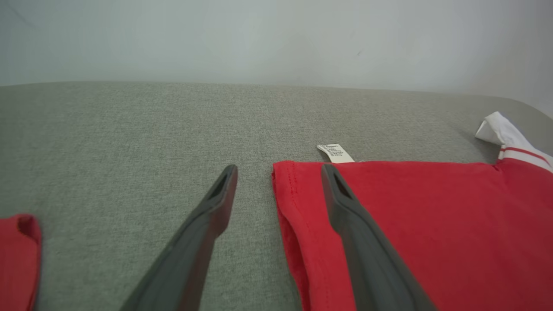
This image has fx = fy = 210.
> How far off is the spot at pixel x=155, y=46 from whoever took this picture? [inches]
13 inches
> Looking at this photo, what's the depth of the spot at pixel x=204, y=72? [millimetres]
385 millimetres
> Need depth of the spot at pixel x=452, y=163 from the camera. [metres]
0.21 metres
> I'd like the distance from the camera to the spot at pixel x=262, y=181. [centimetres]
16 centimetres
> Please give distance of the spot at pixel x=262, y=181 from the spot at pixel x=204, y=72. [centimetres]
30 centimetres
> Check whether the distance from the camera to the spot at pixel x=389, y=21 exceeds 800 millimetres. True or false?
false
